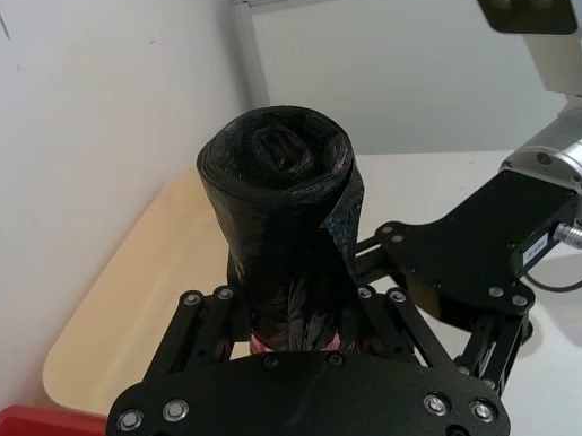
Q1. Is it the pale panel at (392, 60) or point (225, 175) that's closer to the camera?
A1. point (225, 175)

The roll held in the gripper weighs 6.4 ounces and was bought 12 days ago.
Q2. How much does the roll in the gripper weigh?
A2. 6.4 ounces

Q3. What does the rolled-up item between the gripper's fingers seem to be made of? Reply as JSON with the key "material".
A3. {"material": "plastic"}

Q4. Measure the pale panel at (392, 60) to point (129, 211), straight line. I need it in cm. Digits only.
A4. 50.2

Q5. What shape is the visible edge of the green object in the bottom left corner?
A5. It's red, not green; mostly straight edge

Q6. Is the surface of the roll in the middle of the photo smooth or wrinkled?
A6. Wrinkled

